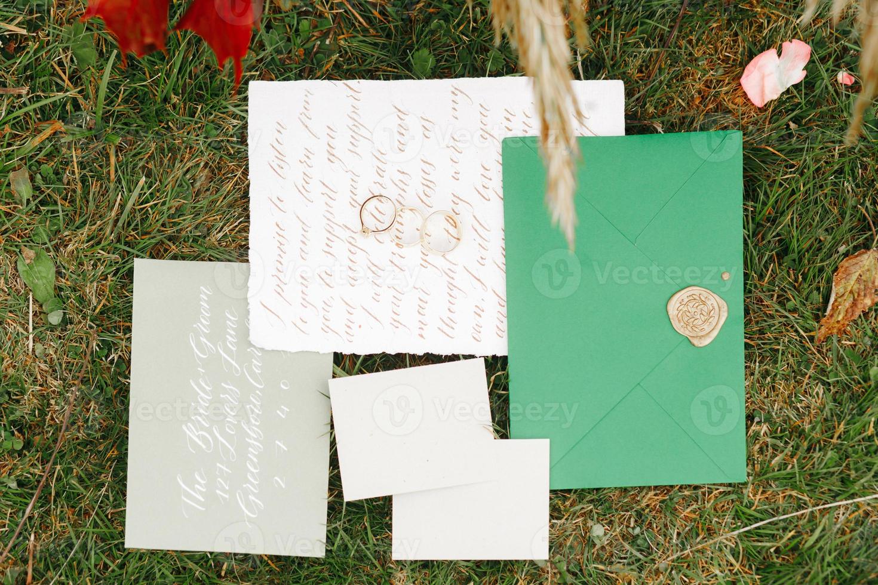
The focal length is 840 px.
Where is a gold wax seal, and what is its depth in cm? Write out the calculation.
Position in the image: (697, 314)
Opposite edges: (674, 295), (718, 332)
Apparent span = √((718 − 674)² + (332 − 295)²) = 57 px
Physical span ≈ 3.0 cm
Depth = focal length × physical span / apparent span = 840 × 3.0 / 57 = 44.2 cm
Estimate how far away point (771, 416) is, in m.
0.446
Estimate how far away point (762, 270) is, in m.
0.446
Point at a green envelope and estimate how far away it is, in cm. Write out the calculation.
Position in the image: (622, 310)
Opposite edges: (627, 136), (629, 484)
Apparent span = √((629 − 627)² + (484 − 136)²) = 348 px
Physical span ≈ 18.2 cm
Depth = focal length × physical span / apparent span = 840 × 18.2 / 348 = 43.9 cm
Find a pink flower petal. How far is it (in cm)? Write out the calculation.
Position in the image: (774, 71)
Opposite edges: (746, 93), (809, 46)
Apparent span = √((809 − 746)² + (93 − 46)²) = 79 px
Physical span ≈ 4.1 cm
Depth = focal length × physical span / apparent span = 840 × 4.1 / 79 = 43.6 cm
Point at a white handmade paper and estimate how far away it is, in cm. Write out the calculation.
Position in the image: (399, 166)
Opposite edges: (251, 314), (620, 82)
Apparent span = √((620 − 251)² + (314 − 82)²) = 436 px
Physical span ≈ 23.0 cm
Depth = focal length × physical span / apparent span = 840 × 23.0 / 436 = 44.3 cm
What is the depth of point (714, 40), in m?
0.441
